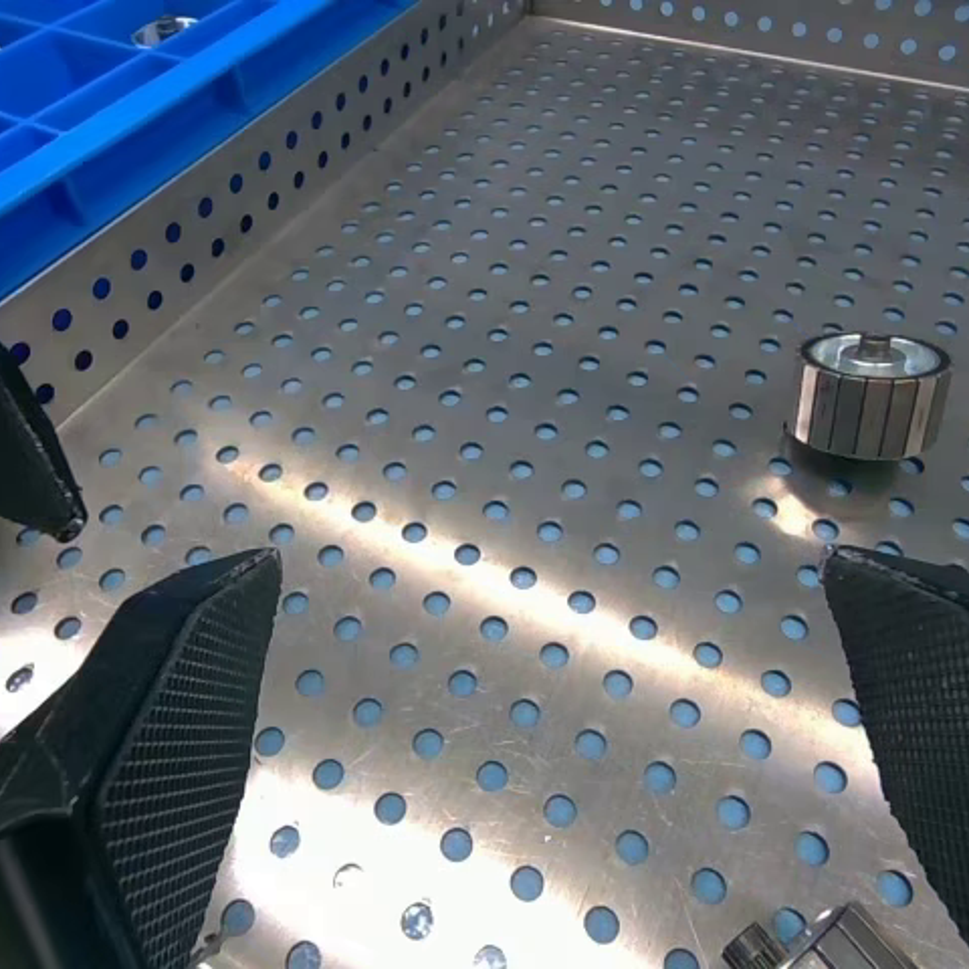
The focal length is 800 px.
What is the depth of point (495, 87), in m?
0.399
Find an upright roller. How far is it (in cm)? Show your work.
Pixel: (873, 394)
Edges: (862, 462), (880, 336)
Span in pixels = sqrt((880 - 862)**2 + (462 - 336)**2) = 127 px
True span ~ 3.6 cm
Depth = focal length * true span / span in pixels = 800 * 3.6 / 127 = 22.7 cm
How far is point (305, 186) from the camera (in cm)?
33.0
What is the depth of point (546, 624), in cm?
20.6
